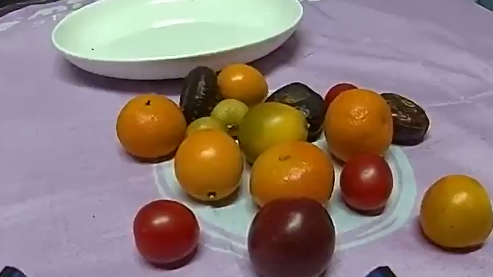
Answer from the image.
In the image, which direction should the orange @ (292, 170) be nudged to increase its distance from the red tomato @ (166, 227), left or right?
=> right
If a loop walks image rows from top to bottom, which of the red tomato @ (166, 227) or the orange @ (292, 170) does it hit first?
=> the orange
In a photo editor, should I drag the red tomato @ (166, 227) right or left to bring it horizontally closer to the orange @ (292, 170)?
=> right
